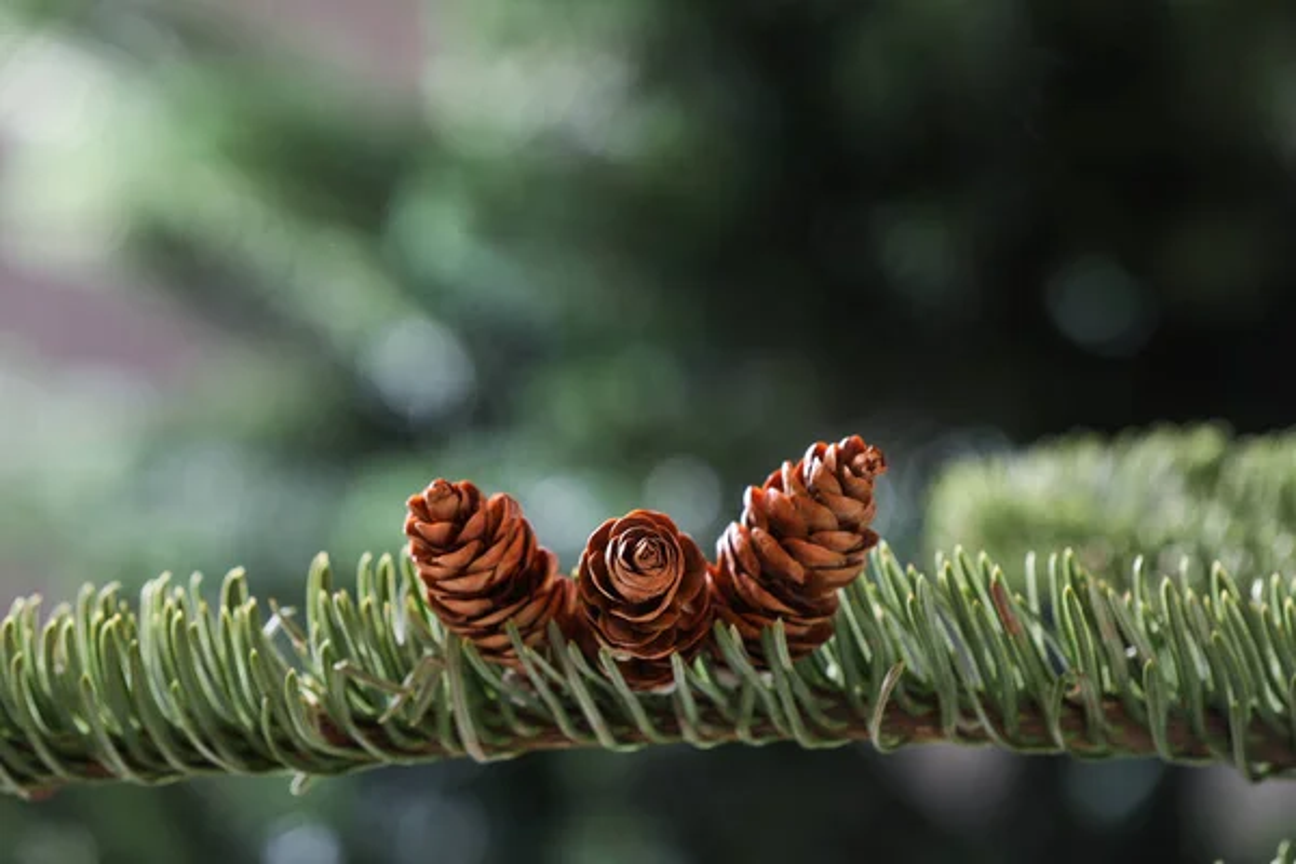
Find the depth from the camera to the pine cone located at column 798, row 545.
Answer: 261 millimetres
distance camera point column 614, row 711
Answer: 273 millimetres
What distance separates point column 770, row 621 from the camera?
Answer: 264 millimetres
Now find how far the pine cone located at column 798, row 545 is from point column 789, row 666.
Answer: 15 millimetres
